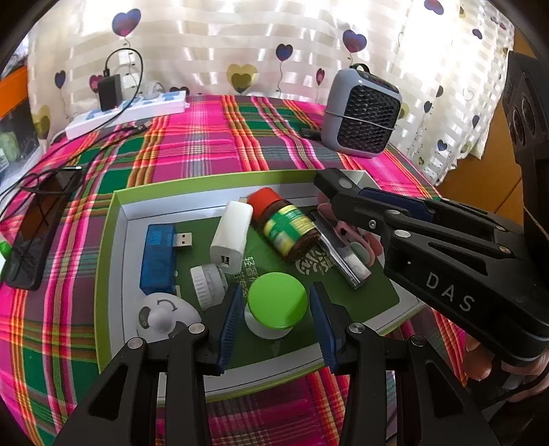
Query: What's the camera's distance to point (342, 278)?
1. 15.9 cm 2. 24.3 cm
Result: 1. 15.9 cm
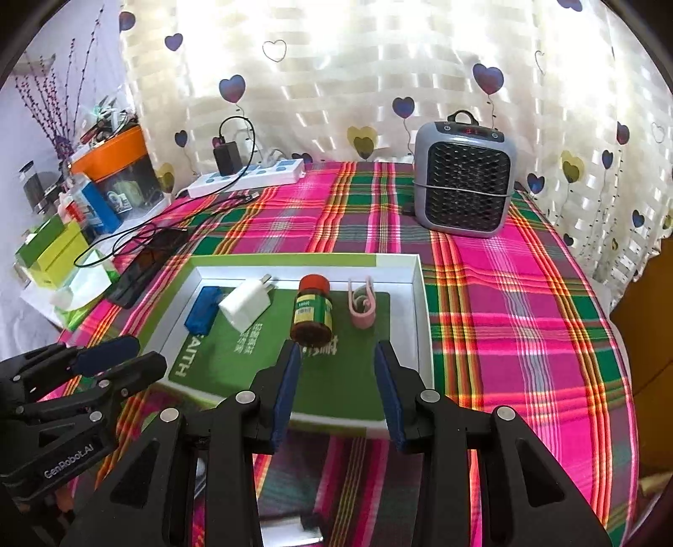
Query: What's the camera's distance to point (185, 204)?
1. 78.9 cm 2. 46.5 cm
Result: 2. 46.5 cm
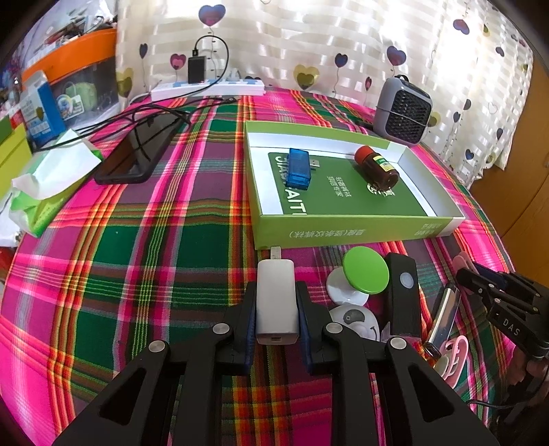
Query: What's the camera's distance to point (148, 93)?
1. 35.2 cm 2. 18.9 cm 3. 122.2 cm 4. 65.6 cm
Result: 1. 35.2 cm
